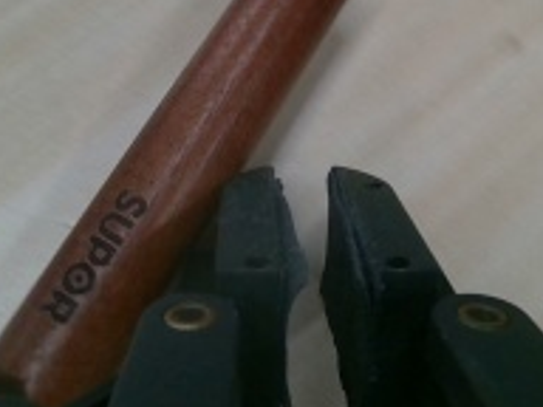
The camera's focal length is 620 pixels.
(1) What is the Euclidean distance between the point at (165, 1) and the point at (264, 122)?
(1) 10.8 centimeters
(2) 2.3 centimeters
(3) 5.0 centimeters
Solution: (3) 5.0 centimeters
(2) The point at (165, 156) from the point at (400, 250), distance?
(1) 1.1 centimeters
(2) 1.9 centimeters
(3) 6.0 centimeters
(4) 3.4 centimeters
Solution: (4) 3.4 centimeters
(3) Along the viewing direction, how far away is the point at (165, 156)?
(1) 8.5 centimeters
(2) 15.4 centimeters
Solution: (1) 8.5 centimeters
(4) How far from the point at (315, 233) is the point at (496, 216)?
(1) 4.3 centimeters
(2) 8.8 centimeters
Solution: (1) 4.3 centimeters
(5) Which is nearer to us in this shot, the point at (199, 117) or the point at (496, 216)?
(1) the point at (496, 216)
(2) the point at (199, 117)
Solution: (2) the point at (199, 117)
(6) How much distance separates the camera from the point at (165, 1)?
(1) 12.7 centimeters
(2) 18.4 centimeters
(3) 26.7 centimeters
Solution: (1) 12.7 centimeters
